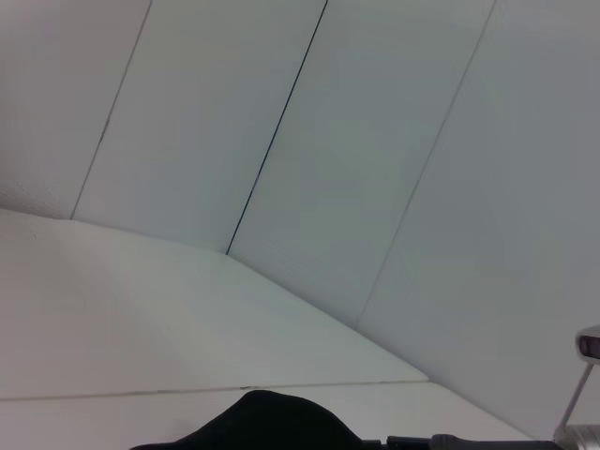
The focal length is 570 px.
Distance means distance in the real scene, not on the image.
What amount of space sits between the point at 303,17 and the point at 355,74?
17.6cm

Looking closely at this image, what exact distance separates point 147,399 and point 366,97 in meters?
0.818

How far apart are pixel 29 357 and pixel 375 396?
43.9cm

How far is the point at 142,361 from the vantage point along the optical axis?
0.563m

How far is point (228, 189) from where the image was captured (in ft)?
4.044

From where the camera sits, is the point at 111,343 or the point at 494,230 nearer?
the point at 111,343

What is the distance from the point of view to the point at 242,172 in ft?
4.078

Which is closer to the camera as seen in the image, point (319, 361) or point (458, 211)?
point (319, 361)

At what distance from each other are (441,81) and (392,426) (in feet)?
2.137

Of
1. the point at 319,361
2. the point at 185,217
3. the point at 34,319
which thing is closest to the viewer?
the point at 34,319

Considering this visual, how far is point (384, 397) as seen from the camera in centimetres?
75.9

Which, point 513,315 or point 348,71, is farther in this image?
point 348,71

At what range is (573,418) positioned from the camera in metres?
0.828

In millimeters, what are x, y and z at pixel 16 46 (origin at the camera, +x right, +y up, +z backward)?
(-415, 274, -865)

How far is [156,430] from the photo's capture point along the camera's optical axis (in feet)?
1.473

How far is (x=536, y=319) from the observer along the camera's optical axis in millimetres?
884

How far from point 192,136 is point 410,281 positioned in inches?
19.82

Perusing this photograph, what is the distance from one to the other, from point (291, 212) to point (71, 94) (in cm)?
48.4

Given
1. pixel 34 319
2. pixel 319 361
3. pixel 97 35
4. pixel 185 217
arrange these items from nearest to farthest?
pixel 34 319 → pixel 319 361 → pixel 97 35 → pixel 185 217

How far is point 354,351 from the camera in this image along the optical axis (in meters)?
0.927

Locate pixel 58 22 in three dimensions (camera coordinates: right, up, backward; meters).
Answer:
(-0.363, 0.321, -0.893)

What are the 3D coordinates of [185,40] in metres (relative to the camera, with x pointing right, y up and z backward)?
(-0.198, 0.344, -1.049)

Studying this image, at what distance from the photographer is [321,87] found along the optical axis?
1219 mm
